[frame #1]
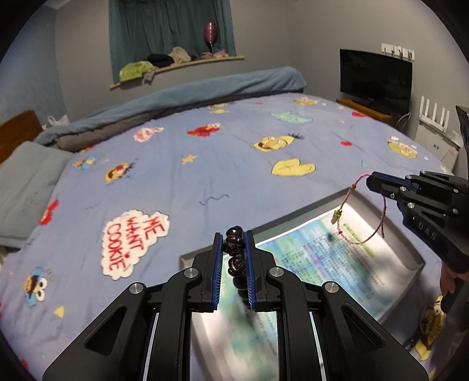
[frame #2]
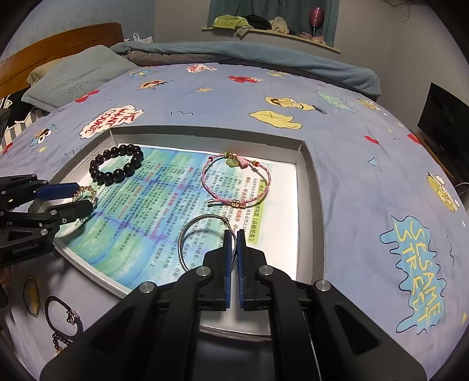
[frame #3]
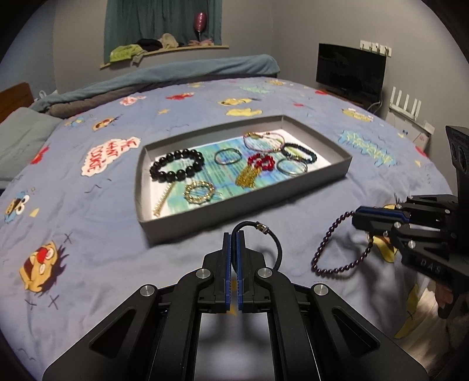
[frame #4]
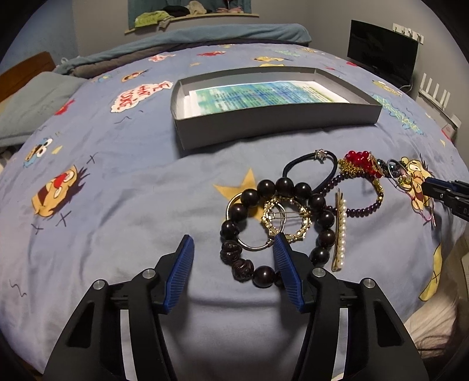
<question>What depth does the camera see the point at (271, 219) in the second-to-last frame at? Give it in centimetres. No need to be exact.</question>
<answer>19 cm.</answer>
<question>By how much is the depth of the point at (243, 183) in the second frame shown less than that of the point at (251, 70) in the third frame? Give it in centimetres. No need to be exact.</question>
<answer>85 cm.</answer>
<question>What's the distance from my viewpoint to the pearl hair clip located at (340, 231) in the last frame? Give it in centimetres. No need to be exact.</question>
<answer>12 cm.</answer>
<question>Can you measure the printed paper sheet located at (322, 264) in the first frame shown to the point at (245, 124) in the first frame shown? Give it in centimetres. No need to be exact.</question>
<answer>56 cm.</answer>
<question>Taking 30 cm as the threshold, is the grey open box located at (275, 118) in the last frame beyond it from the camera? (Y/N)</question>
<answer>N.</answer>
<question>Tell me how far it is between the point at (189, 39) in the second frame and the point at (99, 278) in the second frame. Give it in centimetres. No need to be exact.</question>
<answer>247 cm.</answer>
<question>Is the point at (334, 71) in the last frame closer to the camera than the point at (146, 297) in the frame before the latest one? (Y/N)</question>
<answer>N.</answer>
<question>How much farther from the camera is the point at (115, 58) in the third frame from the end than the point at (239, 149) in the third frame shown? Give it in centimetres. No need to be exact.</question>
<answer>42 cm.</answer>
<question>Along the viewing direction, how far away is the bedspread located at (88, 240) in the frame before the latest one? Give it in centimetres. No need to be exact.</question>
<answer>17 cm.</answer>
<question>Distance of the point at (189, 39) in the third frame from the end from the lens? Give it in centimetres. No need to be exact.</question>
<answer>157 cm.</answer>
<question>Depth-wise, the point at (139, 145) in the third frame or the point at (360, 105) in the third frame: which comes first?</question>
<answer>The point at (139, 145) in the third frame.</answer>
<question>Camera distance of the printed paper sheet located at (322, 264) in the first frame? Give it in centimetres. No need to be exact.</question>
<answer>21 cm.</answer>
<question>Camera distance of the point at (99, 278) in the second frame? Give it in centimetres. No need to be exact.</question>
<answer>8 cm.</answer>
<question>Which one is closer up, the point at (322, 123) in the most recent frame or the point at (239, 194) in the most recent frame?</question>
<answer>The point at (239, 194) in the most recent frame.</answer>
